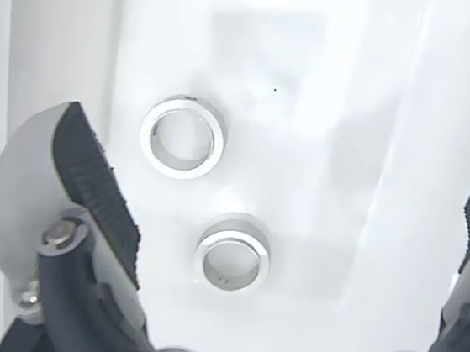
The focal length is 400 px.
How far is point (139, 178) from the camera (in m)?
0.254
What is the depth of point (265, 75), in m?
0.239
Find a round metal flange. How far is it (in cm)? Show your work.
Pixel: (183, 133)
Endpoints: (145, 118), (221, 156)
Apparent span = sqrt((221 - 145)^2 + (156 - 118)^2) = 85 px
Physical span: about 4.9 cm
Distance = focal length * physical span / apparent span = 400 * 4.9 / 85 = 23.1 cm
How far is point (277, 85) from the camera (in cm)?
24.0
